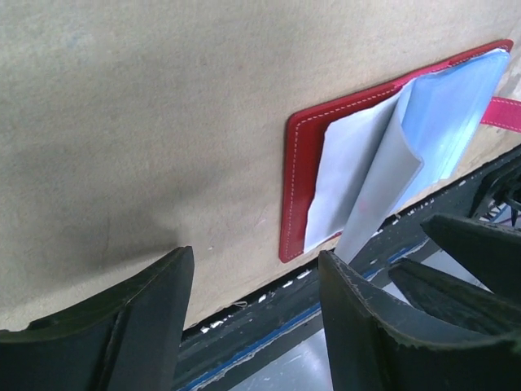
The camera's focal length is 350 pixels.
The red card holder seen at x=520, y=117 is located 21.8 cm from the end effector's fingertips.
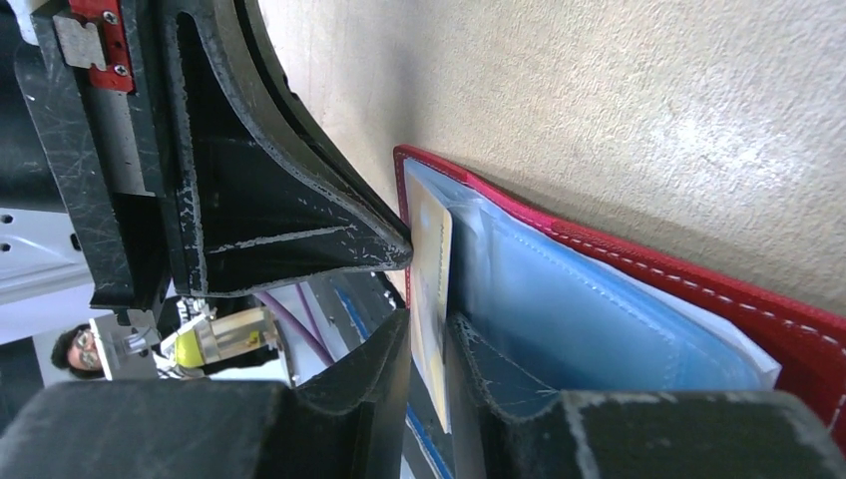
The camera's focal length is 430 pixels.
The card holder seen at x=797, y=331 is located 10.2 cm from the end effector's fingertips.
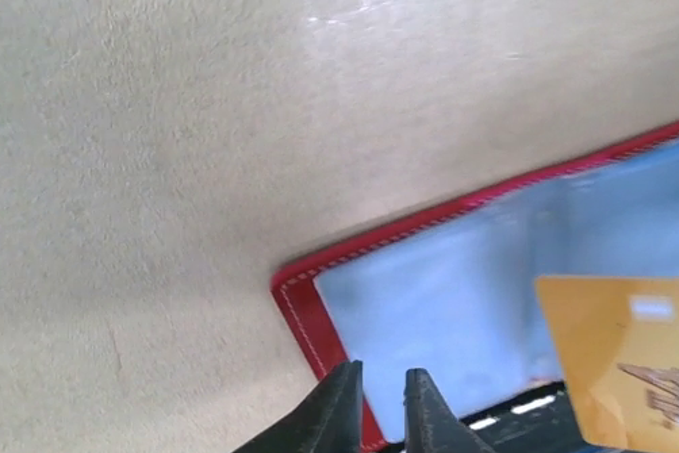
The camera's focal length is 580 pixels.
The tan credit card is located 6.8 cm from the end effector's fingertips.
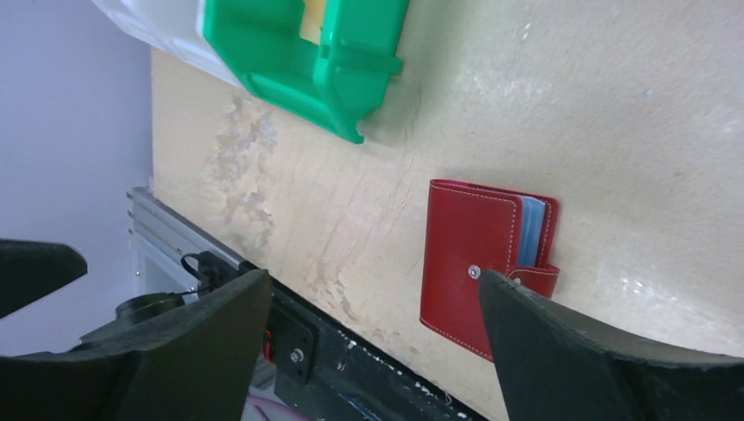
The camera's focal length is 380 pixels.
The red card holder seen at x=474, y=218 is located 10.1 cm from the end effector's fingertips.
